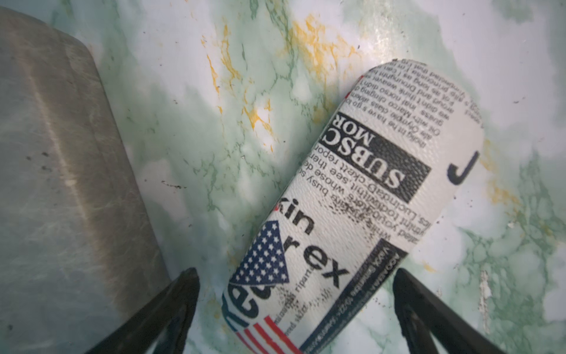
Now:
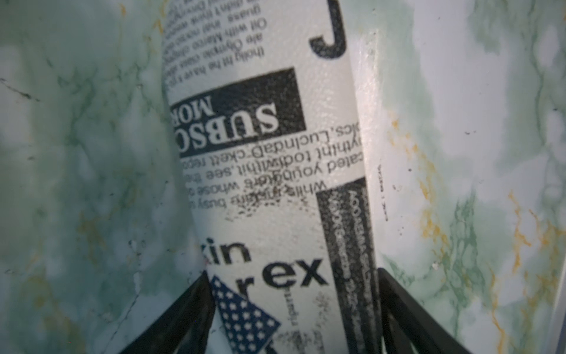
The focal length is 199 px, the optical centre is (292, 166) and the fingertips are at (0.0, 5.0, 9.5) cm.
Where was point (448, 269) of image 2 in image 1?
[525, 224]
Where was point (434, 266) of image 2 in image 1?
[510, 225]
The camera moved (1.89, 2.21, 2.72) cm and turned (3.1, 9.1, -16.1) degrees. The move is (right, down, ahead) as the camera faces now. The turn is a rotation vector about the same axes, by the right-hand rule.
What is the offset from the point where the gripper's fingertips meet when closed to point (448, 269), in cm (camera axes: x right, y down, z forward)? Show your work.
Same point in image 1: (525, 224)
Lens distortion: small, but non-square pixels can throw off triangulation
Depth by eye ≈ 11.2 cm
Right of the camera ≈ 8.8 cm
Down from the camera ≈ 5.5 cm
Offset = (right, down, depth) - fingertips = (8.8, 5.5, 11.2) - (0.0, 5.0, 9.5) = (8.8, 0.5, 1.7) cm
Would closing now pinch that exact spot? no
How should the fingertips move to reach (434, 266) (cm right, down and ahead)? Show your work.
Same point in image 1: (510, 225)
Lens distortion: small, but non-square pixels can throw off triangulation
Depth by eye ≈ 11.0 cm
Right of the camera ≈ 7.9 cm
Down from the camera ≈ 5.2 cm
Offset = (right, down, depth) - fingertips = (7.9, 5.2, 11.0) - (0.0, 5.0, 9.5) = (7.9, 0.2, 1.5) cm
Would closing now pinch that exact spot? no
